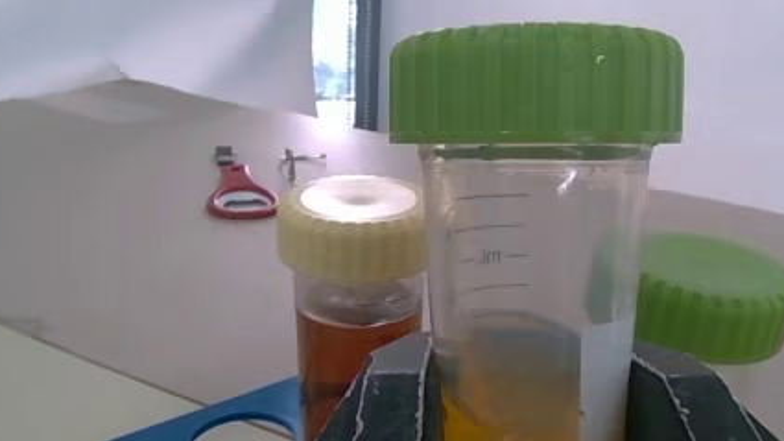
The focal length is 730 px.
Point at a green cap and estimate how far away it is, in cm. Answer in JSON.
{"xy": [508, 83], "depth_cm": 7.2}
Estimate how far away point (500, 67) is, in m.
0.072
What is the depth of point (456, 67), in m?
0.074
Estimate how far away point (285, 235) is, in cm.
15.2
